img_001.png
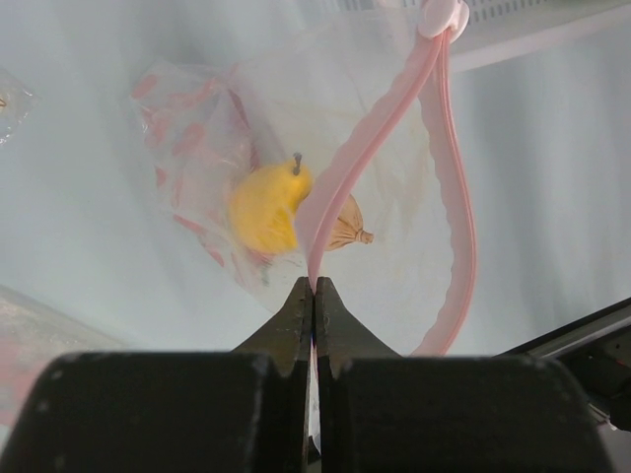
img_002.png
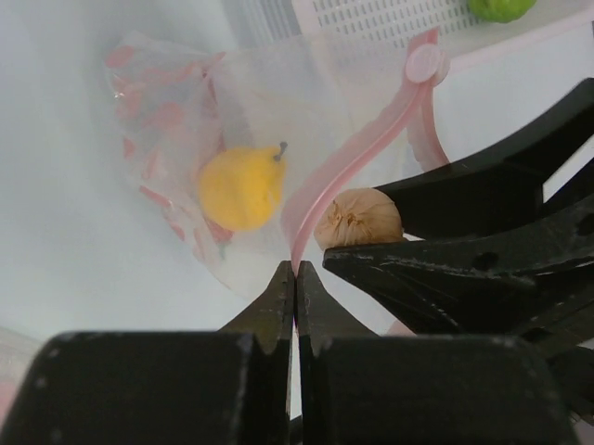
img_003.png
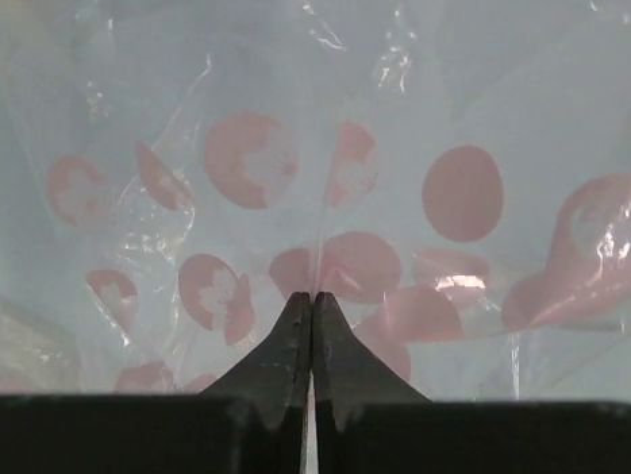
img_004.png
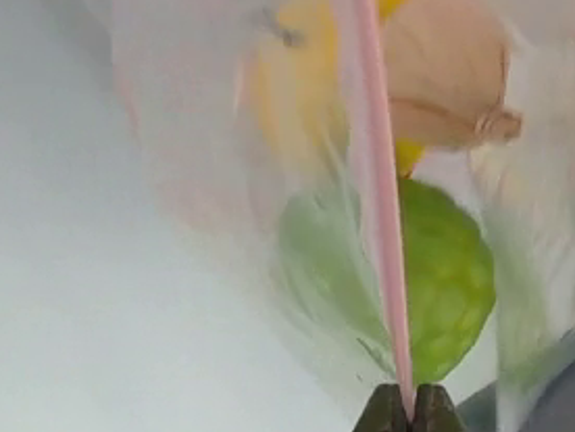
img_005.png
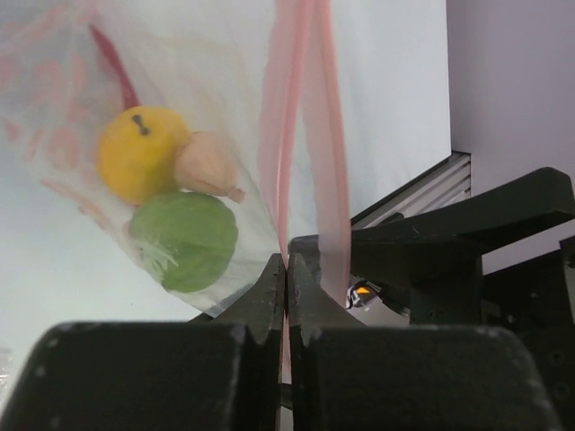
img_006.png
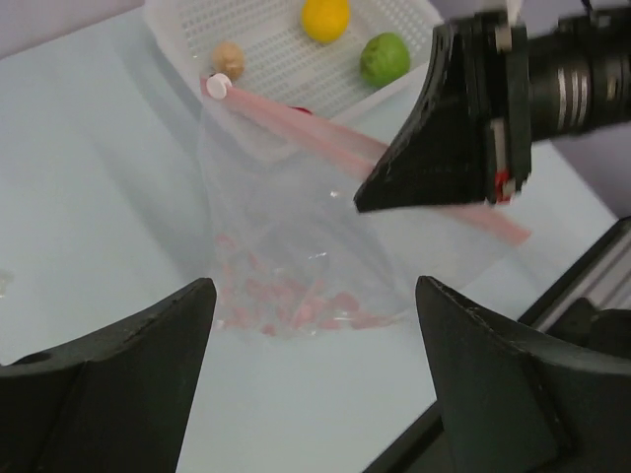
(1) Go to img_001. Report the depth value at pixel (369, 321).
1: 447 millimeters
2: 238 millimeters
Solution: 1
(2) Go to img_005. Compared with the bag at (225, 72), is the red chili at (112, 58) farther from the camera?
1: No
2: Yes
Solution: 1
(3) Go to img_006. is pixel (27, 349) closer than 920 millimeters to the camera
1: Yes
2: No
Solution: 1
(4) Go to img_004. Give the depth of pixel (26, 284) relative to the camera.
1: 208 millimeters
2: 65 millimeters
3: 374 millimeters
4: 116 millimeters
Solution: 3
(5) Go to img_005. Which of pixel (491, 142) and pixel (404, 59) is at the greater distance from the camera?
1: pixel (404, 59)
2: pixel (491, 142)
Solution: 2
